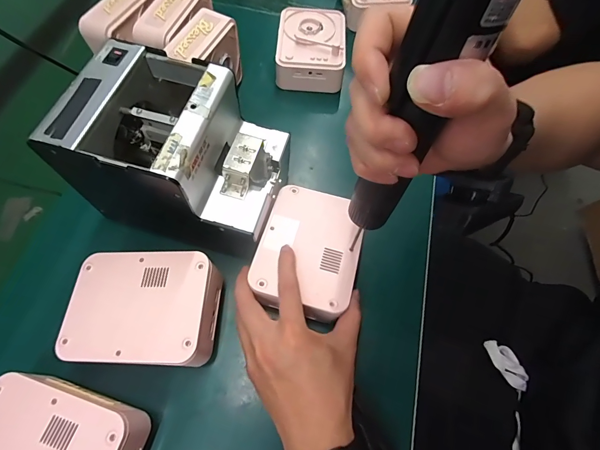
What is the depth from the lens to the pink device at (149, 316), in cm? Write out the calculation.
Edges: (65, 311), (218, 311)
Physical size across the line of sight: about 14.3 cm
Size in pixels = 218 - 65 = 153 px
Focal length: about 330 px
Distance from the camera = focal length * physical size / size in pixels = 330 * 14.3 / 153 = 30.8 cm
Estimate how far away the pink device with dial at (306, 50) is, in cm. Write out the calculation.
Edges: (310, 8), (310, 92)
Physical size across the line of sight: about 12.4 cm
Size in pixels = 92 - 8 = 84 px
Distance from the camera = focal length * physical size / size in pixels = 330 * 12.4 / 84 = 48.7 cm
